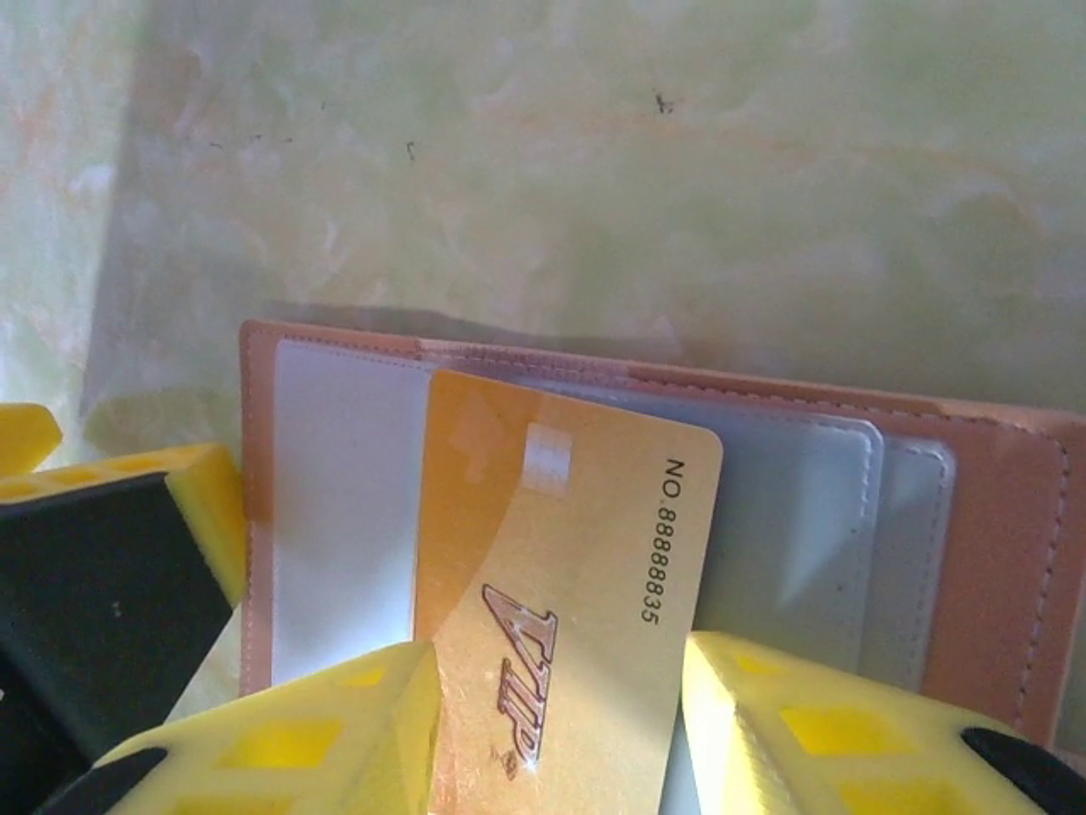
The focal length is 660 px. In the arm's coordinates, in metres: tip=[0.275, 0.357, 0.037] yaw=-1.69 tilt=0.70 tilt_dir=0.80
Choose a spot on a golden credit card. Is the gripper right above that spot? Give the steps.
Golden credit card: pixel (569, 544)
Spot straight below the gripper: (634, 618)
Gap right in the picture: about -0.012 m
Gap up in the picture: about 0.012 m
Picture right, in the arm's axes = (cos(yaw), sin(yaw)) = (cos(-1.69), sin(-1.69)) = (-0.119, -0.993)
Picture up, in the arm's axes = (-sin(yaw), cos(yaw)) = (0.993, -0.119)
Move = gap right * picture right + gap up * picture up = -0.012 * (-0.119, -0.993) + 0.012 * (0.993, -0.119) = (0.013, 0.010) m
Target = tip + move = (0.275, 0.357) + (0.013, 0.010) = (0.288, 0.367) m
Distance to move = sqrt(0.013^2 + 0.010^2) = 0.016 m
Lined up (within 0.02 m)? 0.016 < 0.02, so yes
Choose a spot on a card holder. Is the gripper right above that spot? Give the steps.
Card holder: pixel (1002, 561)
Spot straight below the gripper: (634, 618)
Gap right in the picture: about 0.051 m
Gap up in the picture: about 0.016 m
Picture right, in the arm's axes = (cos(yaw), sin(yaw)) = (cos(-1.69), sin(-1.69)) = (-0.119, -0.993)
Picture up, in the arm's axes = (-sin(yaw), cos(yaw)) = (0.993, -0.119)
Move = gap right * picture right + gap up * picture up = 0.051 * (-0.119, -0.993) + 0.016 * (0.993, -0.119) = (0.010, -0.053) m
Target = tip + move = (0.275, 0.357) + (0.010, -0.053) = (0.285, 0.304) m
Distance to move = sqrt(0.010^2 + (-0.053)^2) = 0.054 m
Lined up (within 0.02 m)? 0.054 >= 0.02, so no
